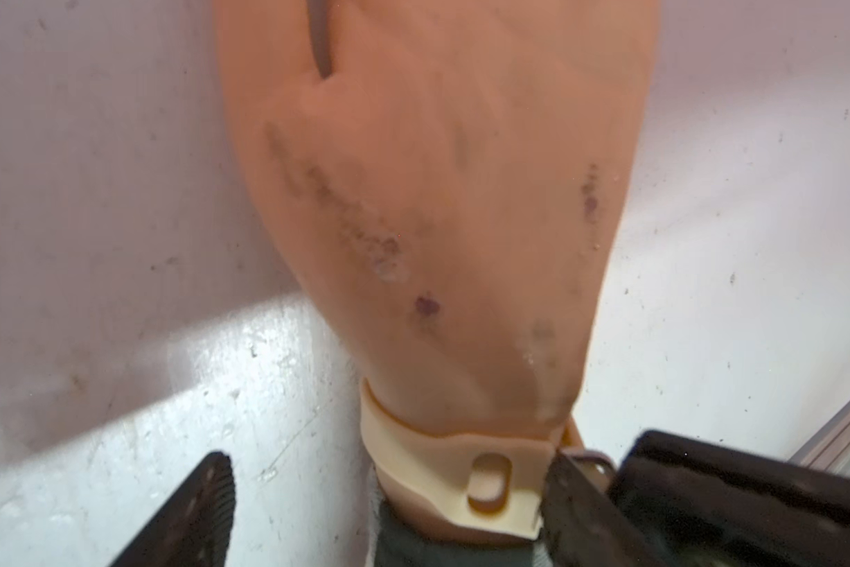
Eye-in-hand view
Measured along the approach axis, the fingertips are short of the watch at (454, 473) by 0.9 cm.
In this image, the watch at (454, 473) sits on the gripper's right.
